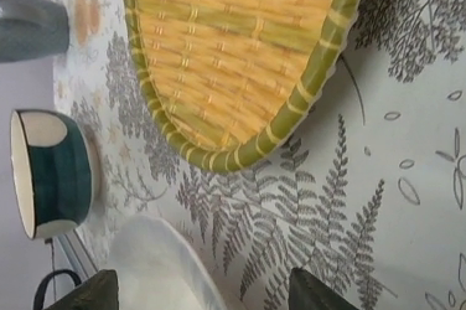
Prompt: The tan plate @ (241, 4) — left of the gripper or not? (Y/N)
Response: N

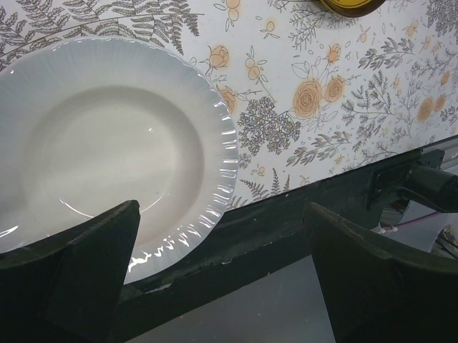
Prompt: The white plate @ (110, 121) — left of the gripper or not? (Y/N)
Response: Y

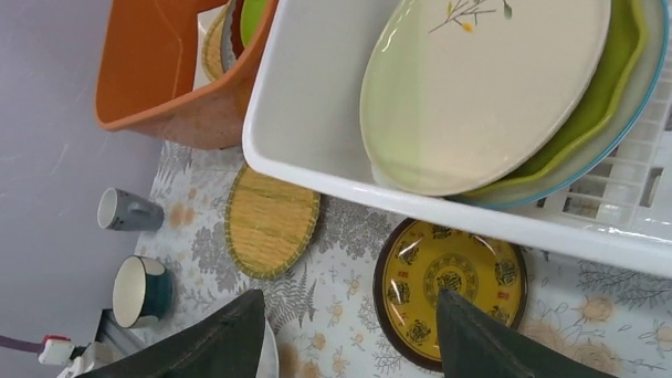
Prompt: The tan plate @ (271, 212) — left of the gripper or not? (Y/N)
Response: Y

